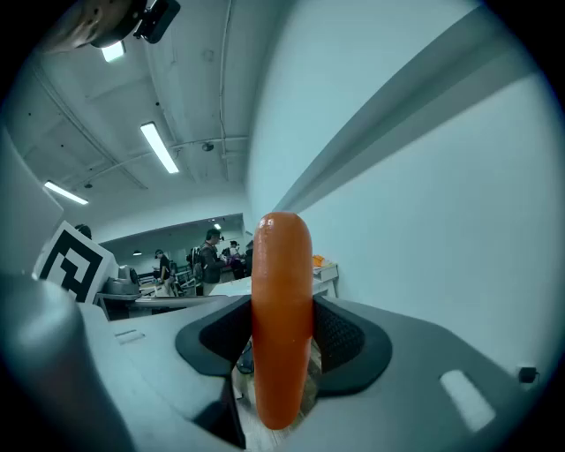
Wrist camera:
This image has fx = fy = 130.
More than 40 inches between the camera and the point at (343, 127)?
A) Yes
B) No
B)
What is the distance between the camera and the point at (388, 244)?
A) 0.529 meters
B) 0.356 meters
A)
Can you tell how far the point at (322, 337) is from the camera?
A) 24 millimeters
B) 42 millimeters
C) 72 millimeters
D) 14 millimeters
C)
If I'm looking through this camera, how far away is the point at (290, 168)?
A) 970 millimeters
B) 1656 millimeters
A)
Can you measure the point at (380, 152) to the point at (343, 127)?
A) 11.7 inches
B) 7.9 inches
B)
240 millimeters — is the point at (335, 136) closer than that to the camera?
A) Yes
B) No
B)
